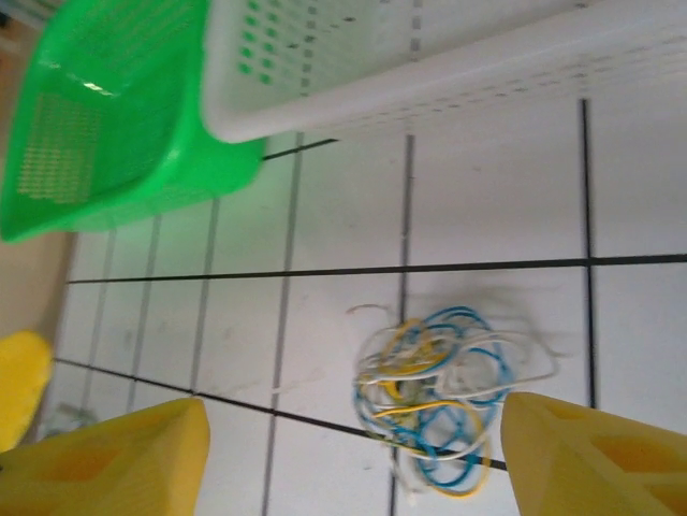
<question>What's the range from the camera to the spot at pixel (76, 189)?</question>
<answer>52.5 cm</answer>
<question>What's the range from the camera to the spot at pixel (190, 63)?</question>
<answer>26.9 cm</answer>
<question>What's the range from the camera to the spot at pixel (668, 72)?</question>
<answer>18.4 cm</answer>
